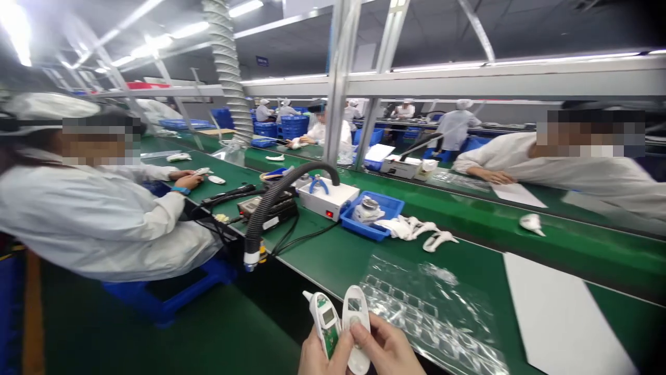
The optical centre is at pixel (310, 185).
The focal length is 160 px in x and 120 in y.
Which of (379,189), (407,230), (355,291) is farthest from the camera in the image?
(379,189)

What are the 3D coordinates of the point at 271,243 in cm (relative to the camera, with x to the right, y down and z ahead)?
(-10.8, 21.2, 44.5)

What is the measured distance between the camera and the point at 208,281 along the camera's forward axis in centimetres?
85.4

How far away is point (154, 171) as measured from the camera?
765 millimetres

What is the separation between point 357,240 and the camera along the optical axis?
0.461 meters

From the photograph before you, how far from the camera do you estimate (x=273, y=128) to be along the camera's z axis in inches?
179.81

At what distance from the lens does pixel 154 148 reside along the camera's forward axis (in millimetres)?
1634

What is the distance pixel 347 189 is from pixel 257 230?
1.085 ft

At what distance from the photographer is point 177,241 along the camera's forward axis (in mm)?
630

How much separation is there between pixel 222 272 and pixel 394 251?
37.33 inches

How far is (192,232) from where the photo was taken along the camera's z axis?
26.94 inches

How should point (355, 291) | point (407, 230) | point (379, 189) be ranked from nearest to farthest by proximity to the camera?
point (355, 291) → point (407, 230) → point (379, 189)

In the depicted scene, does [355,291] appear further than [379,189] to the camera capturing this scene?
No

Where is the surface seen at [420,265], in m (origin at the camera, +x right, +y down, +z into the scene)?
(0.269, 0.260, 0.395)

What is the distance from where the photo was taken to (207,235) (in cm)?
70.8

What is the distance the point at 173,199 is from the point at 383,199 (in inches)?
30.60

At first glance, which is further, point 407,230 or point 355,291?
point 407,230

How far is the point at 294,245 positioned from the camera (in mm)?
438

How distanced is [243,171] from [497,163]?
136.3cm

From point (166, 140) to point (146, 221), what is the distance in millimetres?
1785

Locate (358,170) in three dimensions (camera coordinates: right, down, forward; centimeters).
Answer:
(27.2, -11.0, 92.9)

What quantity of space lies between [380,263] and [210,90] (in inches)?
42.59
